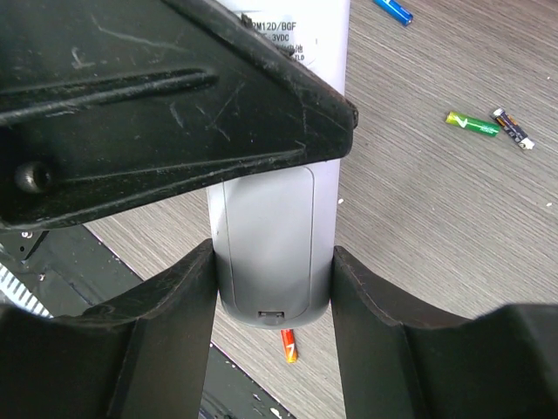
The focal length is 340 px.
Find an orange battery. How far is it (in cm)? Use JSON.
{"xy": [288, 335], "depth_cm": 31.9}
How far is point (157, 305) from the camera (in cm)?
7.8
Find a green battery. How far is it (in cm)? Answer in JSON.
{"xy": [458, 120], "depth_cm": 29.2}
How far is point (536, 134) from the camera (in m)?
0.287
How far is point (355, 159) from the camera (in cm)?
31.8
